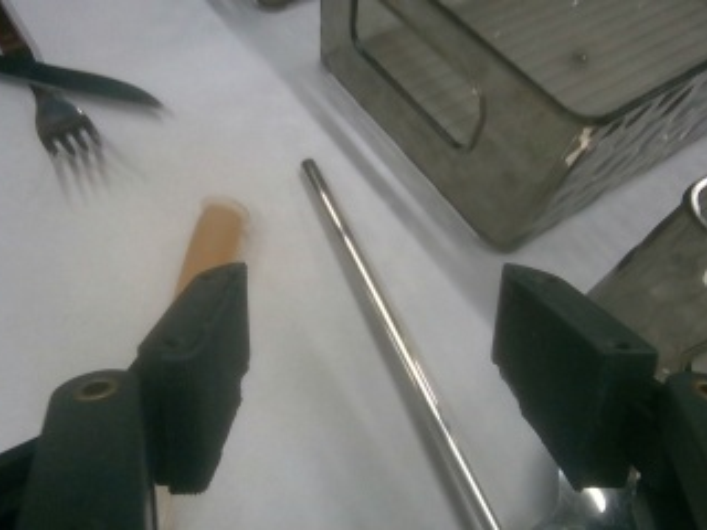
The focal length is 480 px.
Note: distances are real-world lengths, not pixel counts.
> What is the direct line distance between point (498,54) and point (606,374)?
Roughly 4.7 inches in a straight line.
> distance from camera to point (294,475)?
Its depth is about 6.2 inches.
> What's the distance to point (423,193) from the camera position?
Point (423,193) sits about 8.8 inches away.
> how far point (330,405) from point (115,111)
I get 7.1 inches.
